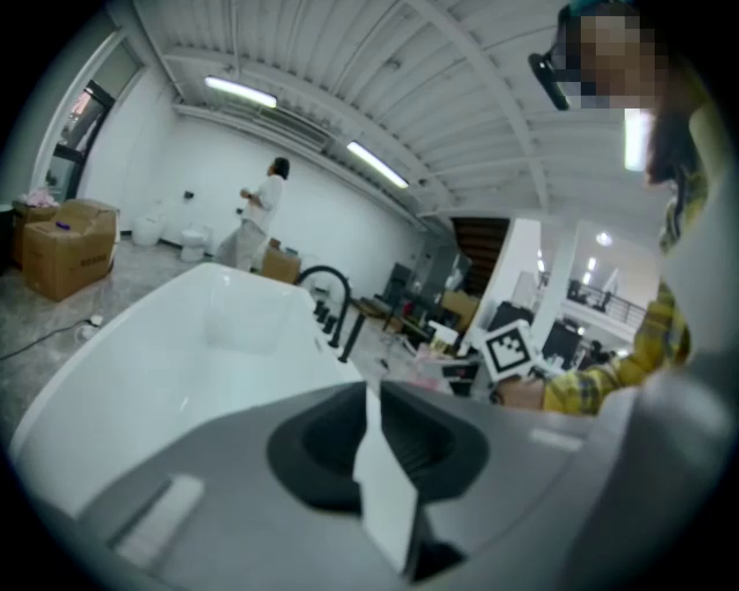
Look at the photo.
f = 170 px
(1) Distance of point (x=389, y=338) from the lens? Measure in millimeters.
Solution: The camera is 2709mm from point (x=389, y=338).
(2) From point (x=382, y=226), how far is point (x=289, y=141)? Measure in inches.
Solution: I get 106.7in.
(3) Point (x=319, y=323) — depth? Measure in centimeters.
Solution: It's 78.8cm away.
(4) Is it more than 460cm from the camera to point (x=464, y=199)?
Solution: No
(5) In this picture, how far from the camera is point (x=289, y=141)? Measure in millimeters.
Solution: 2226mm or so.
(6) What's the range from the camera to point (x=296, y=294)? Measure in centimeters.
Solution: Roughly 114.6cm.
